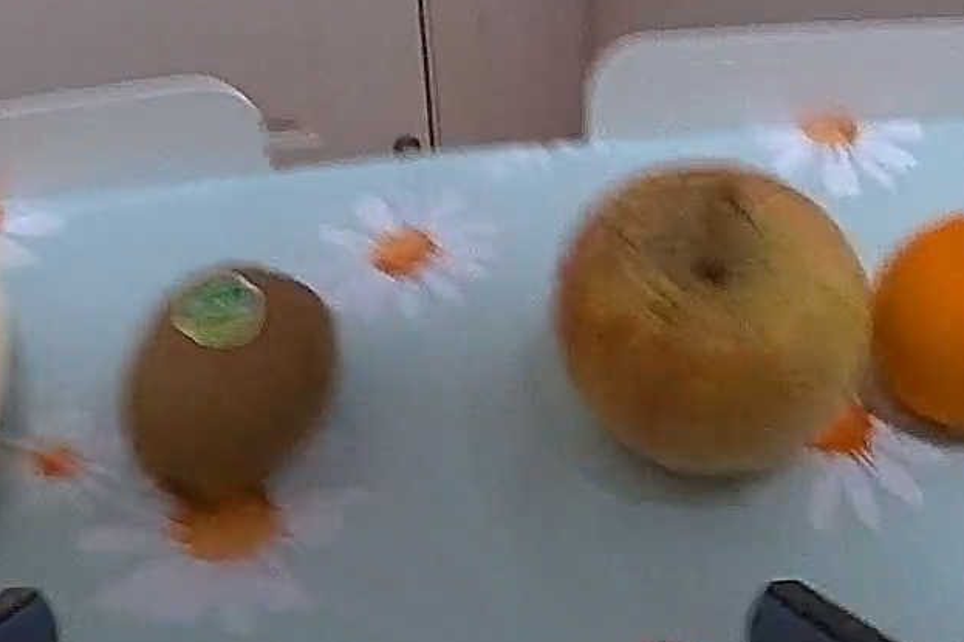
Question: A vertical partition drawn in the image halfway between the big yellow-brown apple at (x=714, y=321) and the kiwi at (x=234, y=406) splits the picture in two. Which part holds the kiwi at (x=234, y=406): right or left?
Answer: Left

Question: Which is nearer the left edge of the frame, the big yellow-brown apple at (x=714, y=321) or the kiwi at (x=234, y=406)?
Answer: The kiwi

